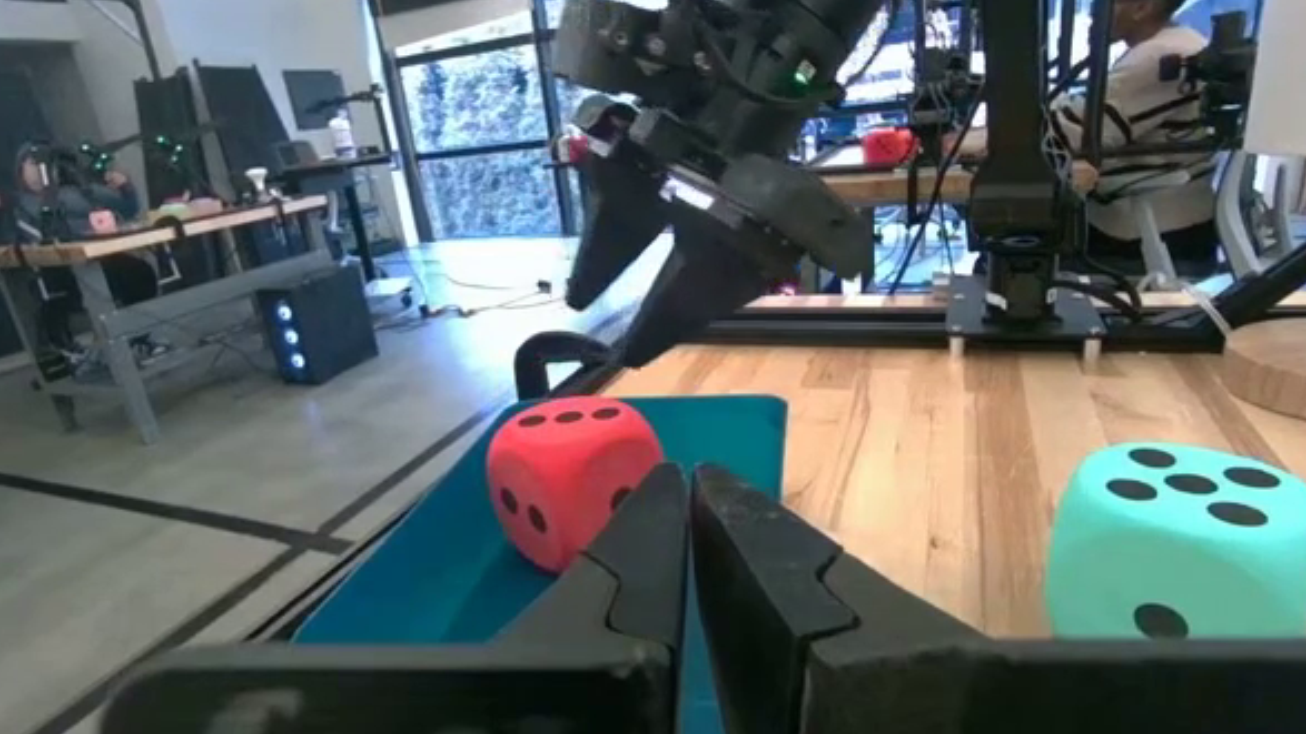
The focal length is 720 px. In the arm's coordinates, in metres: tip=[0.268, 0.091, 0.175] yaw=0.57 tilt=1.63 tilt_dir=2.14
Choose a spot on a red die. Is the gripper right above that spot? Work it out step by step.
Red die: pixel (575, 450)
Where the gripper would land: below the image
Gap right in the image ≈ -0.052 m
Gap up in the image ≈ 0.260 m
Image right, in the arm's axes = (cos(yaw), sin(yaw)) = (cos(0.57), sin(0.57)) = (0.842, 0.540)
Image up, in the arm's axes = (-sin(yaw), cos(yaw)) = (-0.540, 0.842)
Move = gap right × image right + gap up × image up = -0.052 × (0.842, 0.540) + 0.260 × (-0.540, 0.842) = (-0.184, 0.191) m
New position = tip + move = (0.268, 0.091) + (-0.184, 0.191) = (0.084, 0.282) m
Length of the move = √((-0.184)² + 0.191²) = 0.265 m
Lined up (within 0.02 m)? 0.265 ≥ 0.02, so no
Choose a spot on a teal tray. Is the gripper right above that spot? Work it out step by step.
Teal tray: pixel (441, 588)
Where the gripper would land: below the image
Gap right in the image ≈ -0.133 m
Gap up in the image ≈ 0.239 m
Image right, in the arm's axes = (cos(yaw), sin(yaw)) = (cos(0.57), sin(0.57)) = (0.842, 0.540)
Image up, in the arm's axes = (-sin(yaw), cos(yaw)) = (-0.540, 0.842)
Move = gap right × image right + gap up × image up = -0.133 × (0.842, 0.540) + 0.239 × (-0.540, 0.842) = (-0.241, 0.129) m
New position = tip + move = (0.268, 0.091) + (-0.241, 0.129) = (0.027, 0.220) m
Length of the move = √((-0.241)² + 0.129²) = 0.273 m
Lined up (within 0.02 m)? 0.273 ≥ 0.02, so no
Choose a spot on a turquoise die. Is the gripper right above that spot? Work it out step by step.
Turquoise die: pixel (1189, 526)
Where the gripper would land: below the image
Gap right in the image ≈ 0.185 m
Gap up in the image ≈ 0.136 m
Image right, in the arm's axes = (cos(yaw), sin(yaw)) = (cos(0.57), sin(0.57)) = (0.842, 0.540)
Image up, in the arm's axes = (-sin(yaw), cos(yaw)) = (-0.540, 0.842)
Move = gap right × image right + gap up × image up = 0.185 × (0.842, 0.540) + 0.136 × (-0.540, 0.842) = (0.082, 0.214) m
New position = tip + move = (0.268, 0.091) + (0.082, 0.214) = (0.350, 0.305) m
Length of the move = √(0.082² + 0.214²) = 0.229 m
Lined up (within 0.02 m)? 0.229 ≥ 0.02, so no
